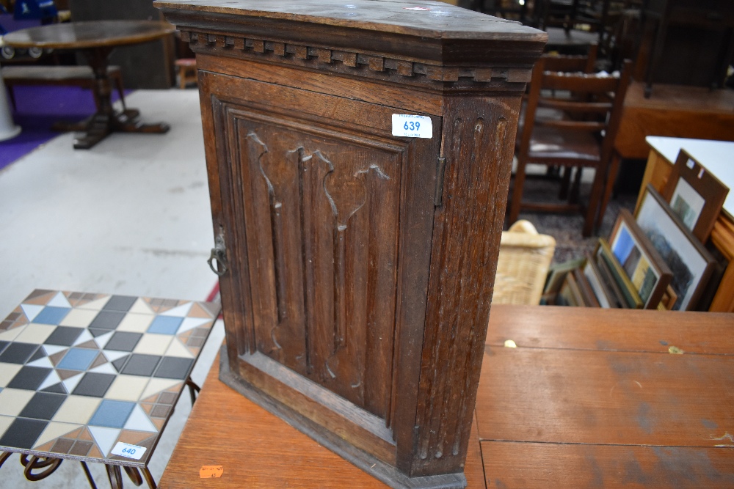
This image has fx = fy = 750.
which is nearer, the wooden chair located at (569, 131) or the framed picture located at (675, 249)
The nearer one is the framed picture.
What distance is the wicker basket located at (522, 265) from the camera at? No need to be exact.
It's 2.8 m away.
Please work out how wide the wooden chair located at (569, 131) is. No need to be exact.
I'd estimate 0.5 m.
